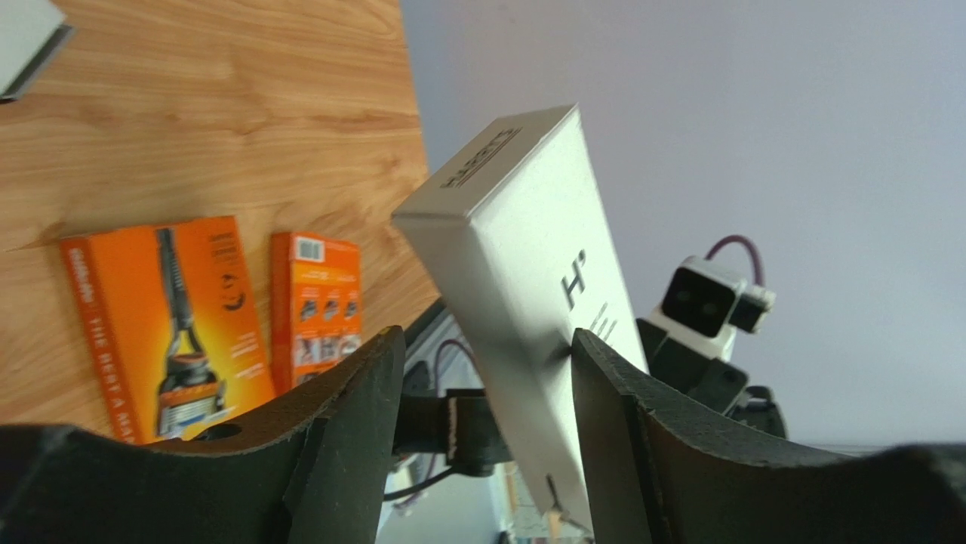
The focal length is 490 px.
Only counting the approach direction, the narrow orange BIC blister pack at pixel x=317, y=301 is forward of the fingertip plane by 16.8 cm.
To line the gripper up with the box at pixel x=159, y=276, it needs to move 19.2 cm to the left.
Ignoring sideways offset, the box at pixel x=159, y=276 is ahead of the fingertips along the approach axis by 9.8 cm.
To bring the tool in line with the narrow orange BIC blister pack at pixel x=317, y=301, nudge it left.
